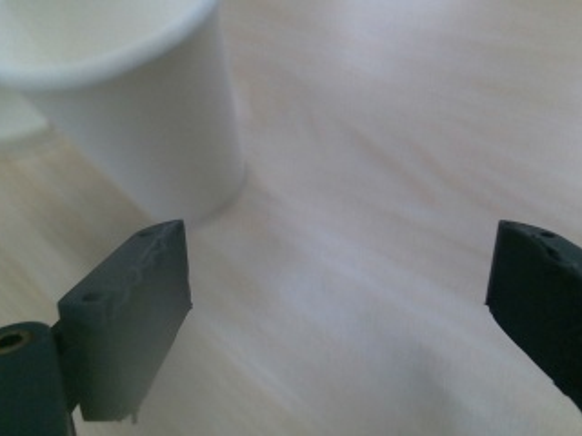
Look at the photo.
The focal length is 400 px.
Seen from the camera, the point at (48, 260) lies at a depth of 7 inches.
The range from the camera to the cup @ (119, 109) is 5 inches.
Measured from the camera, the closer of the point at (341, 57) and the point at (186, 138) is the point at (186, 138).
